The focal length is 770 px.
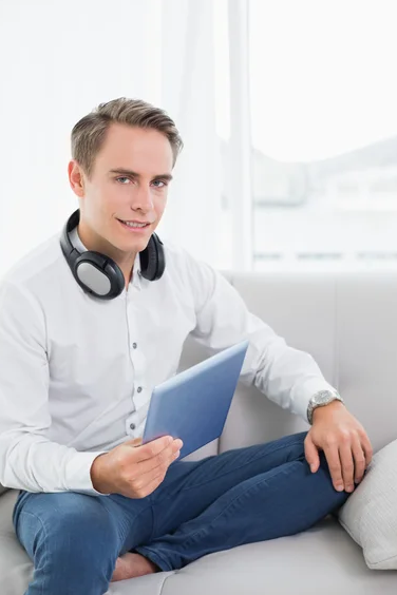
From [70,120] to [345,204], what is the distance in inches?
39.7

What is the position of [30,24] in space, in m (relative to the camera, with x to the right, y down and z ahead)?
(-0.53, -0.85, 2.41)

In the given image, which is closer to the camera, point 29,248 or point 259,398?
point 259,398

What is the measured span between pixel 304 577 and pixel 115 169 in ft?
2.70

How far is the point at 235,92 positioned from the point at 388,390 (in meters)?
1.19

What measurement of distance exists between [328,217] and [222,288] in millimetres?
1138

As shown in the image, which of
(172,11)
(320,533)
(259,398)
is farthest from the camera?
(172,11)

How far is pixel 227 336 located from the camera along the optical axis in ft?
5.67

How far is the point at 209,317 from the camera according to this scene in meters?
1.73

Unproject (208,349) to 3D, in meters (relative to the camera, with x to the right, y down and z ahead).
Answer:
(0.02, 0.12, 1.78)

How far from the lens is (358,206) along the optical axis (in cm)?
275

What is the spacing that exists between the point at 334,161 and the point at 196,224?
0.59m

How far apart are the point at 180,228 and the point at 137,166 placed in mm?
986

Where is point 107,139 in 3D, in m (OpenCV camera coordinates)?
(-0.18, -0.31, 1.51)

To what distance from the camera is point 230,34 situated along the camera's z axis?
245 cm

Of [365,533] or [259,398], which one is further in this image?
[259,398]

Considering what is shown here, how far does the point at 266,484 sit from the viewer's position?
4.81 ft

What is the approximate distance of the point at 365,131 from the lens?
2615mm

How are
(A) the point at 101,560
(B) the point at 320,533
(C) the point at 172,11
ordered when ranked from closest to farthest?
(A) the point at 101,560
(B) the point at 320,533
(C) the point at 172,11

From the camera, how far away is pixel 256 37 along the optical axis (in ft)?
8.41

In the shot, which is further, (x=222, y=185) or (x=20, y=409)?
(x=222, y=185)

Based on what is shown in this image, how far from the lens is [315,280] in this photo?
70.8 inches

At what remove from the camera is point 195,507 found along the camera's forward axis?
154 cm
